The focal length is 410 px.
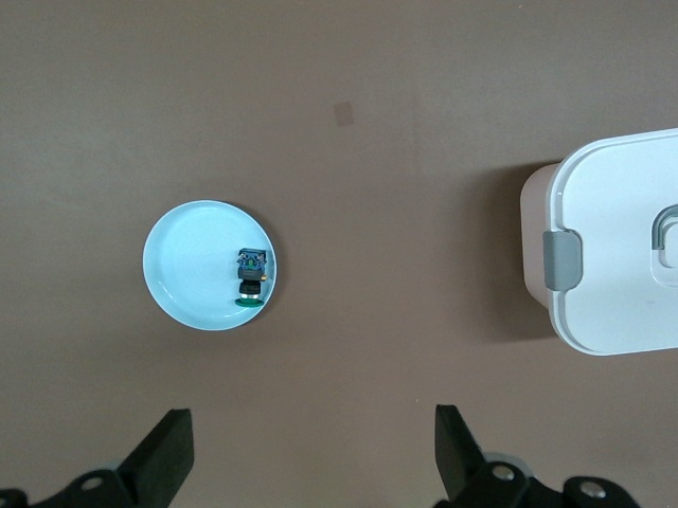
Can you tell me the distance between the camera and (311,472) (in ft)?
2.135

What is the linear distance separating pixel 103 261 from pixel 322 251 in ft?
1.034

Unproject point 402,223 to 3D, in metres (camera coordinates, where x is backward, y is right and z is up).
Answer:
(-0.578, 0.084, 0.049)

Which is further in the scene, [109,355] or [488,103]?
[109,355]

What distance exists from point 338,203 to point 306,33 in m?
0.224

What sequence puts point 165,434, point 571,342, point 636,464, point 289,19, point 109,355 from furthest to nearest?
point 636,464, point 109,355, point 289,19, point 571,342, point 165,434

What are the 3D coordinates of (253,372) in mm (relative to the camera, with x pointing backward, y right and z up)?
(-618, -134, -171)

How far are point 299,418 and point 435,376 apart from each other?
22.0 centimetres

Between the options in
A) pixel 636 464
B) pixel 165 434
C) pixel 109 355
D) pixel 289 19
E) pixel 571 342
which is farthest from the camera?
pixel 636 464

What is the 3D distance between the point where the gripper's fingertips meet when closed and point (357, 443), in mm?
531

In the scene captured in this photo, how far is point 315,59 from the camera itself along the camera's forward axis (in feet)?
1.759

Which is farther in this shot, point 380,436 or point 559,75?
point 380,436

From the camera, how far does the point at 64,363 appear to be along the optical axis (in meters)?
0.613

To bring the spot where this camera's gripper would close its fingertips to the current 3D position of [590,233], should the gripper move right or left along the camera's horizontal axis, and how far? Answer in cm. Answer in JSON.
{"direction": "right", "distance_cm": 27.1}

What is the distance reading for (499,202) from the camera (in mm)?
573

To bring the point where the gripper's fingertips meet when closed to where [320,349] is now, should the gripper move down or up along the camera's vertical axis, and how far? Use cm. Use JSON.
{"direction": "down", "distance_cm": 7.4}

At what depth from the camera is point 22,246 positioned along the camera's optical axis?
1.901 ft

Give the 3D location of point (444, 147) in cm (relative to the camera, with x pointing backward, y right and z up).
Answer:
(-55.8, 13.9, 15.1)

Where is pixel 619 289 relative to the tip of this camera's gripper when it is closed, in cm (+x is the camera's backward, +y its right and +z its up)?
(-27.4, 30.9, 2.9)

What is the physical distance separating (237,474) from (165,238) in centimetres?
38.9

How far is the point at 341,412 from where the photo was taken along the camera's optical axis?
2.072 feet

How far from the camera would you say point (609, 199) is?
1.380ft

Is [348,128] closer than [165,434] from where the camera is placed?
No

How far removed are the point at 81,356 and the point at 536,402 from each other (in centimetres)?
69.8

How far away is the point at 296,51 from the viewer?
534mm

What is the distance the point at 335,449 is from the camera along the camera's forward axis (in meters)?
0.643

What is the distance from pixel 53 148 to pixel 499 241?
0.631 metres
